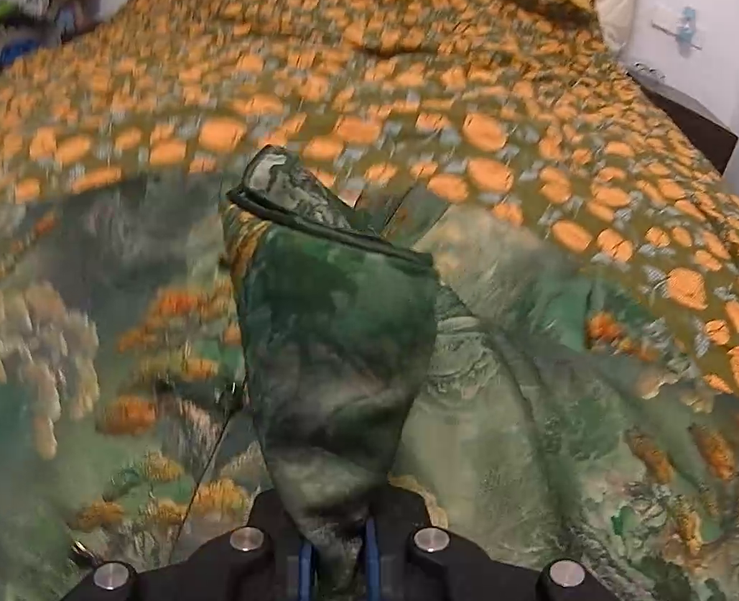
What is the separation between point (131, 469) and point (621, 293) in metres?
0.305

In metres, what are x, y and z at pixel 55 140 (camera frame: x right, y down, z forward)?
(-0.373, -0.204, 0.411)

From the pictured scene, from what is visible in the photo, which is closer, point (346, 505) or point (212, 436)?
point (346, 505)

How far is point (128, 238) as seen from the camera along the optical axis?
269 mm

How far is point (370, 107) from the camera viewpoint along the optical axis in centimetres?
49.5

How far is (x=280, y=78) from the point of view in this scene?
0.633 meters

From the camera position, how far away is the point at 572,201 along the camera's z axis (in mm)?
399

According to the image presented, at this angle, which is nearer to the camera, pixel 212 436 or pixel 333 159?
pixel 212 436

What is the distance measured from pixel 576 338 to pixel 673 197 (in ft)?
1.277

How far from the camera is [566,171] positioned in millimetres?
448

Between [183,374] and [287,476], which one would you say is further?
[183,374]

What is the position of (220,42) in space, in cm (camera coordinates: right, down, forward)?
(-31.4, -58.1, 81.8)

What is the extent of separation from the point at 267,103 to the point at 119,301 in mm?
377

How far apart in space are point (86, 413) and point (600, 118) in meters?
0.821

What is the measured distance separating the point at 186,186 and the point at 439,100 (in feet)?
1.283

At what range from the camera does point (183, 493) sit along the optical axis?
0.167 meters

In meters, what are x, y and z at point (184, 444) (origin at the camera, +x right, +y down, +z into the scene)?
(-0.085, 0.066, 0.184)

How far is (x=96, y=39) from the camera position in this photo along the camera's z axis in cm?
97.2

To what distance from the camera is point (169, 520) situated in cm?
15.6

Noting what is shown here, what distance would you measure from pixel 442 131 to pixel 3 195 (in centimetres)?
48.5

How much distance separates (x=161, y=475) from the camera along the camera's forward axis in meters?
0.171

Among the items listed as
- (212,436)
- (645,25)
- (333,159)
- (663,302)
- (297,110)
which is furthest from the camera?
(645,25)

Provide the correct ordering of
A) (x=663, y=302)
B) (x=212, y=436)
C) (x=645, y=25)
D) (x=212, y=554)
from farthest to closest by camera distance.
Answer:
(x=645, y=25)
(x=663, y=302)
(x=212, y=436)
(x=212, y=554)
